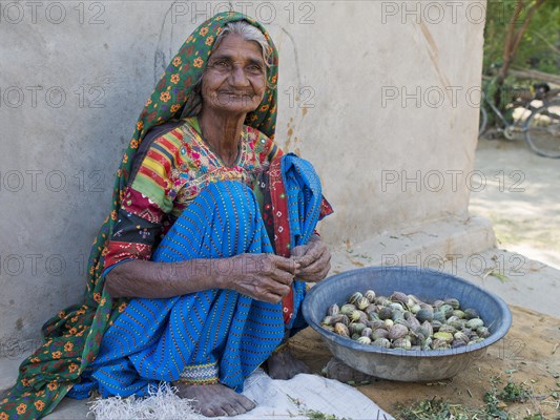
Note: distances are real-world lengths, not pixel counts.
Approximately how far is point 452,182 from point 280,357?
7.63 feet

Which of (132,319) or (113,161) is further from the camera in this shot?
(113,161)

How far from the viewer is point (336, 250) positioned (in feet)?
12.1

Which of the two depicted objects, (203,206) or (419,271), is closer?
(203,206)

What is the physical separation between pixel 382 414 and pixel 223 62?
1.38 m

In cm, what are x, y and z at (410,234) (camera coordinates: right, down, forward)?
(83, 16, 404)

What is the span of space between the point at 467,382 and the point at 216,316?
1067mm

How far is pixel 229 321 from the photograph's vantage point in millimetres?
2192

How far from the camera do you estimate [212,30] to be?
7.30 ft

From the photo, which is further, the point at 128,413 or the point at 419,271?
the point at 419,271

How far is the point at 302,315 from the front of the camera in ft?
8.41

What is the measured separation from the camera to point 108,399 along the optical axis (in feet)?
6.99

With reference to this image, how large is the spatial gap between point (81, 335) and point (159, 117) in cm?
87

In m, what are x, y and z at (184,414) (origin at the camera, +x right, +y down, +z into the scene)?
(-0.32, 0.68, 2.09)

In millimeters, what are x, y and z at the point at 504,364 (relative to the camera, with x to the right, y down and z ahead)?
(956, 659, 2681)

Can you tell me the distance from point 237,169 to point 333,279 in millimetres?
642

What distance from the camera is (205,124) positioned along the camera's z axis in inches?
93.2

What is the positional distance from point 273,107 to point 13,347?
4.74 ft

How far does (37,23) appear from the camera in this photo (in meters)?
2.35

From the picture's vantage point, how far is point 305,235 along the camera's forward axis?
2.44 m

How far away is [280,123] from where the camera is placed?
3254mm
